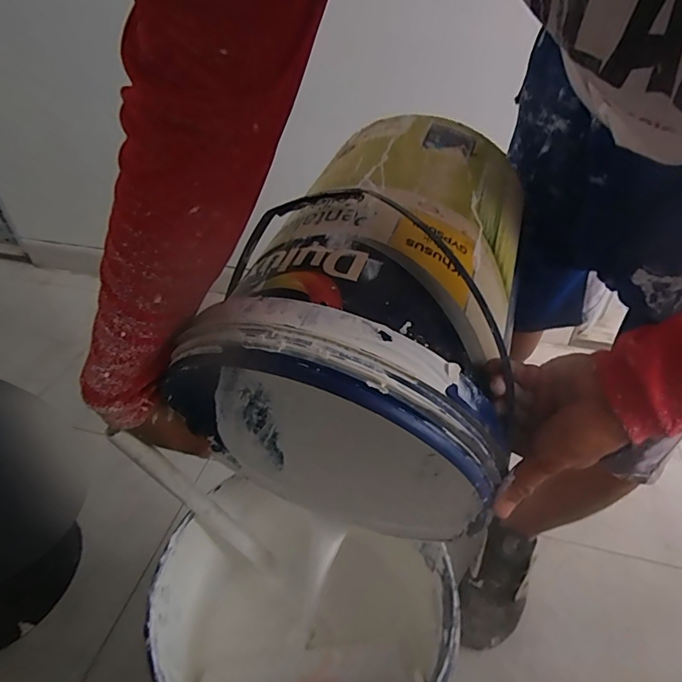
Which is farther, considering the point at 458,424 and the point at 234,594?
the point at 234,594

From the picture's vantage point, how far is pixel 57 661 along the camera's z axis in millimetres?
723

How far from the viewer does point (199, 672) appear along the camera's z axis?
1.748 feet

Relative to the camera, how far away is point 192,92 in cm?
23.2

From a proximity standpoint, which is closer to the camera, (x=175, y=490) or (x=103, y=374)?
(x=103, y=374)

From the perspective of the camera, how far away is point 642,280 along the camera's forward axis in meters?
0.462

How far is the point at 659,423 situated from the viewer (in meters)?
0.293

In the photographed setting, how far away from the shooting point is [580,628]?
76.8 cm

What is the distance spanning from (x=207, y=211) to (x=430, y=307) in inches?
6.81

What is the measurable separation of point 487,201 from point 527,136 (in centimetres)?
16.6

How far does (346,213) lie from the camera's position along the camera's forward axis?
1.353ft

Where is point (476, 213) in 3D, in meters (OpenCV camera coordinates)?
(0.129, -0.121, 0.439)

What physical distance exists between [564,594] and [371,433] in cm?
53.4

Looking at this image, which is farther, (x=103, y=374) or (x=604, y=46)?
(x=103, y=374)

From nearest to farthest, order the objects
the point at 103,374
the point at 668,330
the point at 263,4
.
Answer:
the point at 263,4 → the point at 668,330 → the point at 103,374

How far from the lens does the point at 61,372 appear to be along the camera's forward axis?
1.196m

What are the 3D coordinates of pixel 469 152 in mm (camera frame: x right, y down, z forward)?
(134, -196, 481)

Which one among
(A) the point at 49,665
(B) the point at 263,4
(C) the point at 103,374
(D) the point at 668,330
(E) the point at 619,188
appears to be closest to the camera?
(B) the point at 263,4

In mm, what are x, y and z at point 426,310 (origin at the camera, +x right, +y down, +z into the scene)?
(65, -23, 348)

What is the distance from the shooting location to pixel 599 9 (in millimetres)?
199

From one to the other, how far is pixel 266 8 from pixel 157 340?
23.5cm

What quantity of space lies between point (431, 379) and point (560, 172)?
14.48 inches

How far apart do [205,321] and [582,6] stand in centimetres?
29.2
